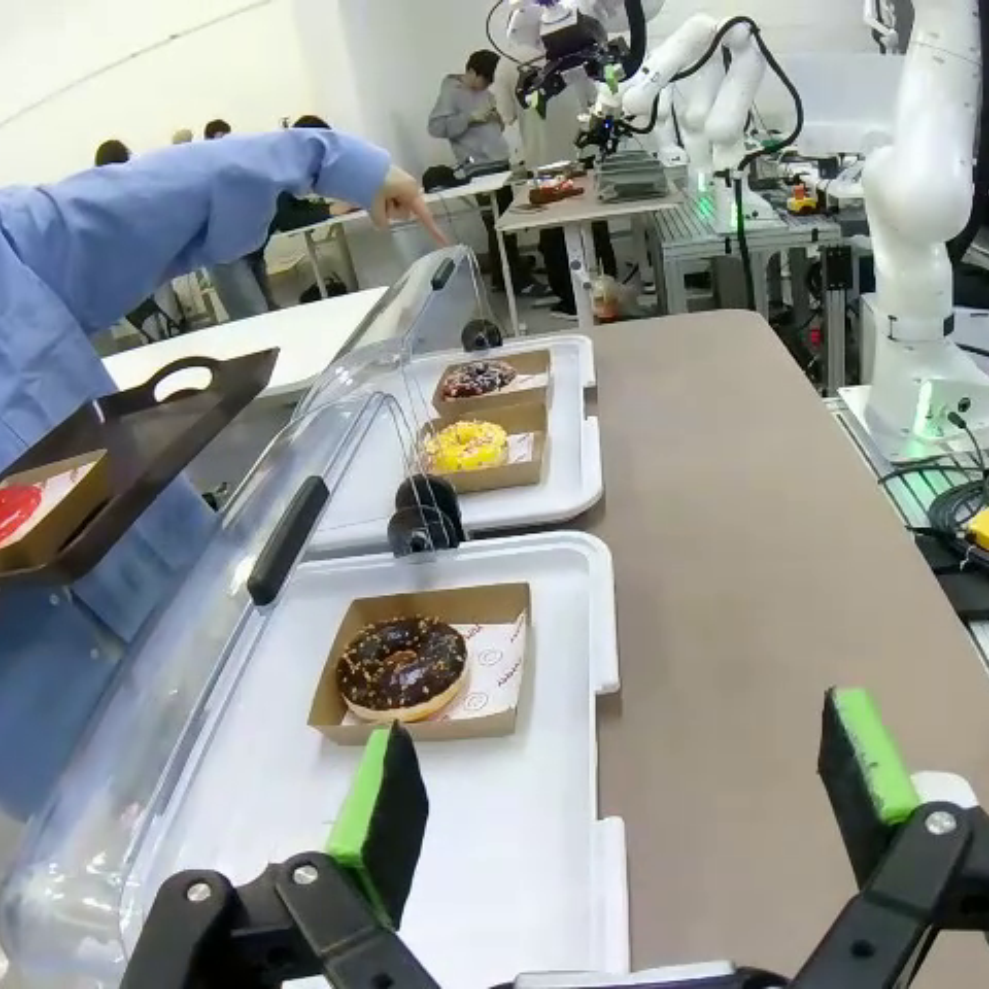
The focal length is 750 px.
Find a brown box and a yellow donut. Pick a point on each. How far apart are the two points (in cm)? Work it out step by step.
Brown box: at (485, 709), depth ≈ 48.0 cm
Yellow donut: at (466, 444), depth ≈ 75.7 cm
Difference in the image plane ≈ 20.2 cm
Depth difference = 75.7 − 48.0 = 27.7 cm
Total distance = √(difference in the image plane² + depth difference²) = √(20.2² + 27.7²) = 34.3 cm
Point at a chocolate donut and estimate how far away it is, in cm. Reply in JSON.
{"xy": [402, 668], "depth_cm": 49.1}
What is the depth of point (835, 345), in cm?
252.0
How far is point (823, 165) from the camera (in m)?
2.37
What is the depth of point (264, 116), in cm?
360.1
